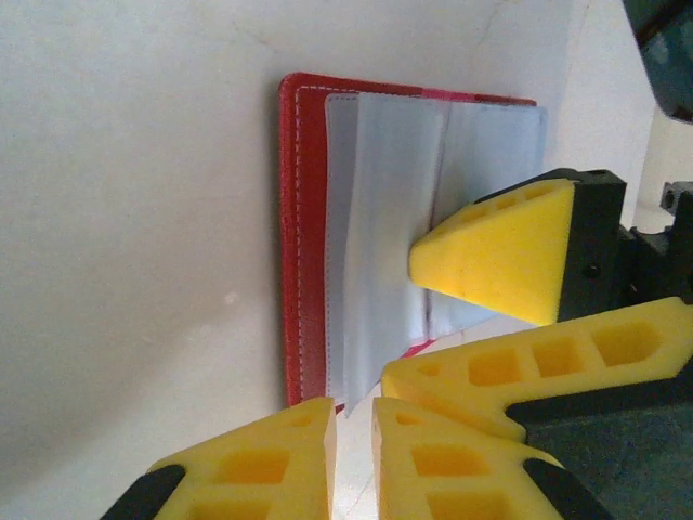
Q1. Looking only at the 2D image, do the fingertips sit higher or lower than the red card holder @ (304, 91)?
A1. lower

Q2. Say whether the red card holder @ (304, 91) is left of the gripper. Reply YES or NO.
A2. YES

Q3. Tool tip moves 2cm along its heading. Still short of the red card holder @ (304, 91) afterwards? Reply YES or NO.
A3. YES

